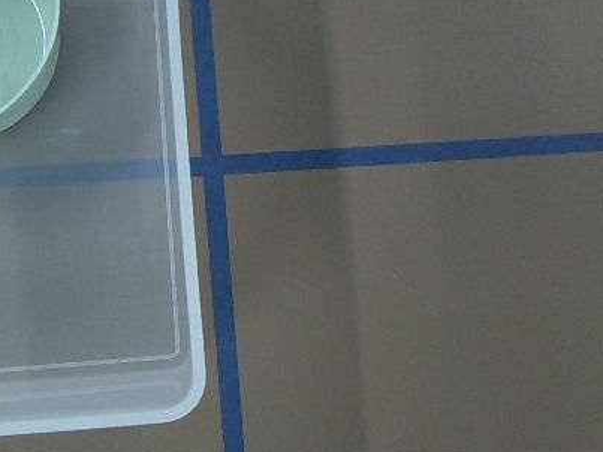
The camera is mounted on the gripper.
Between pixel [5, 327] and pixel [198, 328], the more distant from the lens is pixel [5, 327].
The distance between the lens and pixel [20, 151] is 33.6 cm.
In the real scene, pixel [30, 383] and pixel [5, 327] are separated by 2.9 cm, point to point.
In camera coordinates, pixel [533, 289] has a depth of 35.3 cm.
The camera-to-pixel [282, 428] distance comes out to 33.2 cm.
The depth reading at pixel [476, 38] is 36.7 cm.
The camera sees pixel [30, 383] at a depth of 32.2 cm.
